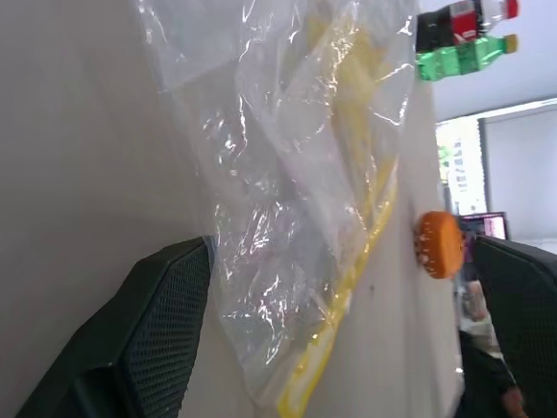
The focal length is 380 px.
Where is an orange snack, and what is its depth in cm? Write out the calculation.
Location: (438, 235)
Edges: (439, 211), (439, 278)
Span in pixels = 278 - 211 = 67 px
True span ≈ 7.6 cm
Distance from the camera = focal length · true span / span in pixels = 380 · 7.6 / 67 = 43.1 cm
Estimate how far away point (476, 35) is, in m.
0.57
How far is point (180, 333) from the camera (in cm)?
7.6
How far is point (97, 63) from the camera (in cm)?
8.5
